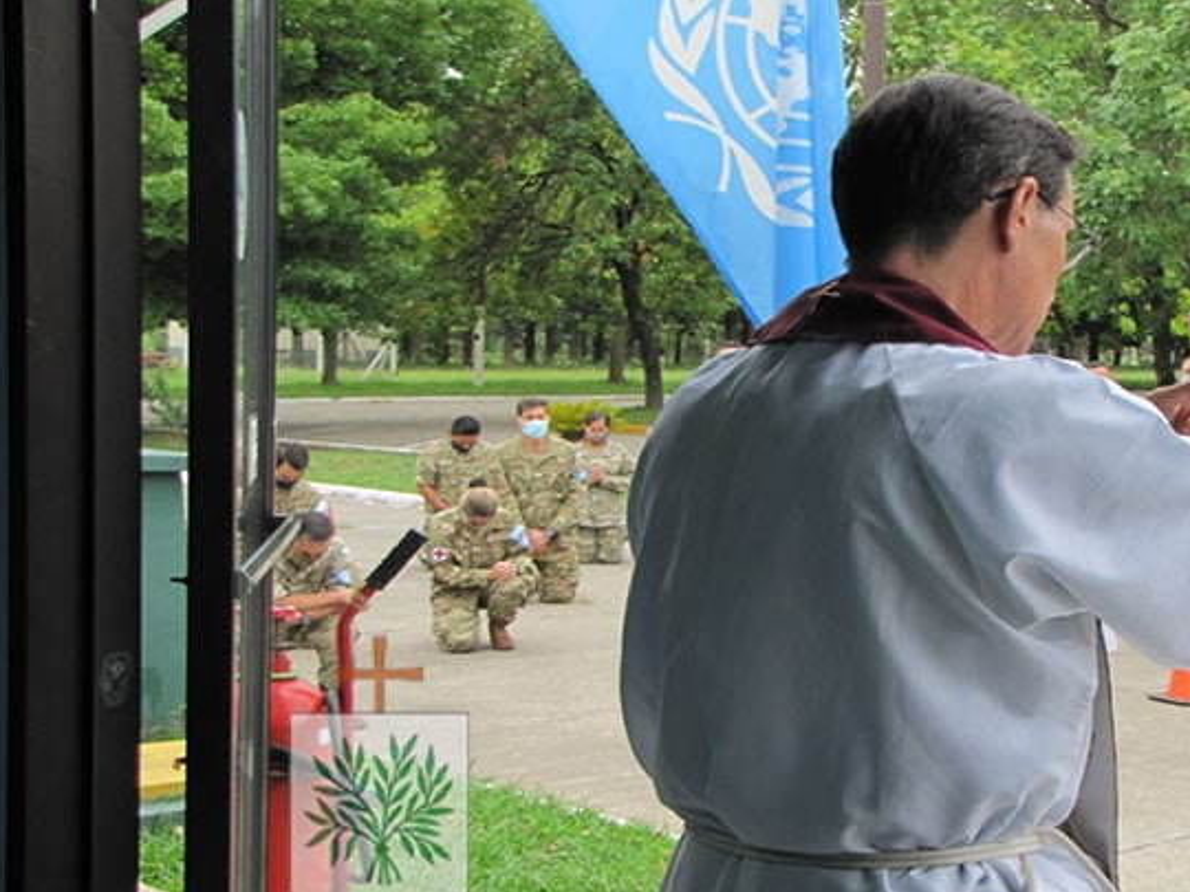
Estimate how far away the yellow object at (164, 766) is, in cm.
587.9
